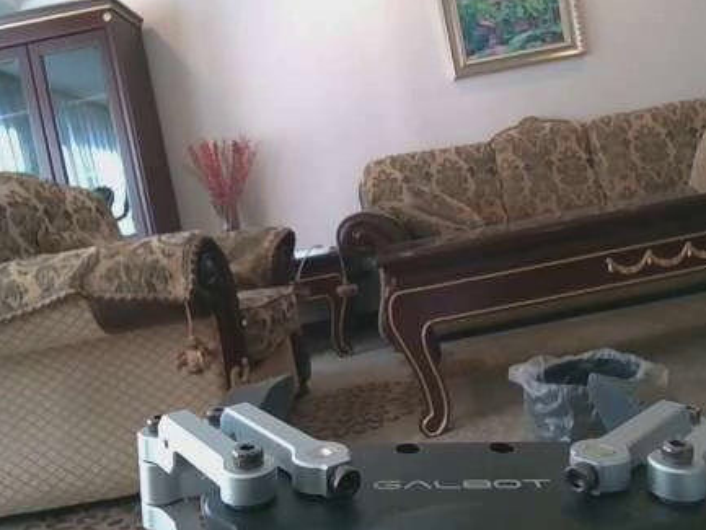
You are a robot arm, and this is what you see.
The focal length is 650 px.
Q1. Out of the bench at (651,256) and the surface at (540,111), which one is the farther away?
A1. surface at (540,111)

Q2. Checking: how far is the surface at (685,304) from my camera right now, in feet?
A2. 8.6

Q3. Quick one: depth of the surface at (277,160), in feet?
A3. 12.7

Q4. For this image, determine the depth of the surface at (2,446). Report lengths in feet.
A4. 5.5

